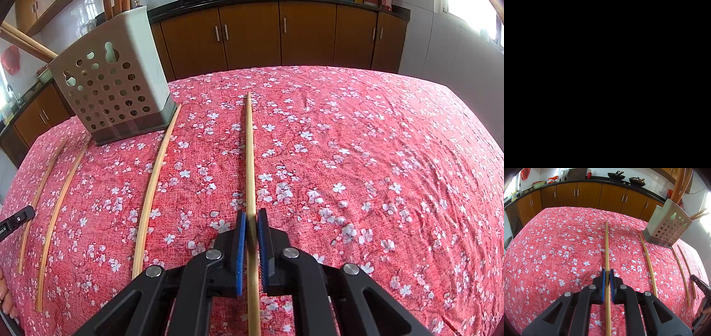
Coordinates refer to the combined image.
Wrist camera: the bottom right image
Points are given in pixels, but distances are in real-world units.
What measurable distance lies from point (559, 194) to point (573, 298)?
4.830 ft

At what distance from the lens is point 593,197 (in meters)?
1.003

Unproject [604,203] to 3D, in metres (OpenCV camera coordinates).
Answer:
(-0.044, -0.771, 1.090)

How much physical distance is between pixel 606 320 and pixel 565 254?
5.12 inches

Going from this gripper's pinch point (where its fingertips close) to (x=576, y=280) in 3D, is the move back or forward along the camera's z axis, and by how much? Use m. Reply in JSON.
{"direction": "back", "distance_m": 0.019}

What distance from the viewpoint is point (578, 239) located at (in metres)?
0.165

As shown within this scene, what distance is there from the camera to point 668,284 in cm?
13.3

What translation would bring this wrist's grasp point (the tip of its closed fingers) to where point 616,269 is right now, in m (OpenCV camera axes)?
(0.017, -0.005, 0.008)

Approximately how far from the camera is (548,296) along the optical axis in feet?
0.269

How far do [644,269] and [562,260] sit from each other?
0.529 ft

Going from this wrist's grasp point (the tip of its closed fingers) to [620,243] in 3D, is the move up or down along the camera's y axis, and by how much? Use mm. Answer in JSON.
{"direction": "up", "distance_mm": 54}

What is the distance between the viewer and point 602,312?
0.089 meters

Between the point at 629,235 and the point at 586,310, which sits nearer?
the point at 586,310

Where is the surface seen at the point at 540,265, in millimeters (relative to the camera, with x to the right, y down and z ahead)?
(-125, 24, 107)

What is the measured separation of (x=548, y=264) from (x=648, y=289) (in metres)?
0.190

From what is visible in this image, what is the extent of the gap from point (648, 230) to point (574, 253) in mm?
210

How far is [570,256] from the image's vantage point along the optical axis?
13.5cm

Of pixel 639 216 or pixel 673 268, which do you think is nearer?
pixel 673 268

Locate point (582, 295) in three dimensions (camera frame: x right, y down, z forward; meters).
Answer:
(-0.023, 0.040, 0.063)

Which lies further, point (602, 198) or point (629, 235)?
point (602, 198)

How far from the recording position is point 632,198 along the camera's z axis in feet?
3.281

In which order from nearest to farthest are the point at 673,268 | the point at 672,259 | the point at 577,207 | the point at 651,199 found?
the point at 673,268 < the point at 672,259 < the point at 577,207 < the point at 651,199

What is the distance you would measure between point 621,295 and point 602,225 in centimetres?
19.2

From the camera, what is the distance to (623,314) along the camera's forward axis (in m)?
0.090

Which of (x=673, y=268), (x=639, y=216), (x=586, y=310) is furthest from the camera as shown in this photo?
(x=639, y=216)

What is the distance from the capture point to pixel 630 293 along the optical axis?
0.220ft

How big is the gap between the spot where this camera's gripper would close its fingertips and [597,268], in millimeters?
18
